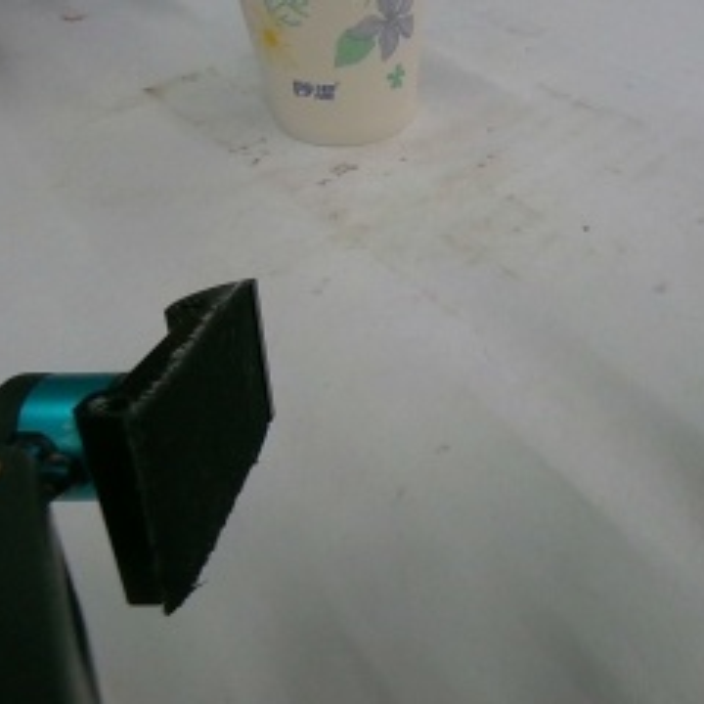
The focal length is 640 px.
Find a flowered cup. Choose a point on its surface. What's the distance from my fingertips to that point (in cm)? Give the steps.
Where the fingertips would meet: pixel (500, 400), depth: about 11.2 cm
Flowered cup: pixel (335, 48), depth: about 20.1 cm
Forward = object depth - fingertip depth = 20.1 - 11.2 = 8.9 cm
Right of the fingertips: about -4.5 cm
Down from the fingertips: about -10.5 cm
Straight-line distance = sqrt(forward^2 + right^2 + down^2) = sqrt(8.9^2 + (-4.5)^2 + (-10.5)^2) = 14.5 cm
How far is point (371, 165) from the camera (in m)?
0.22
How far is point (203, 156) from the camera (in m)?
0.22
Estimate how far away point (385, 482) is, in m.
0.14
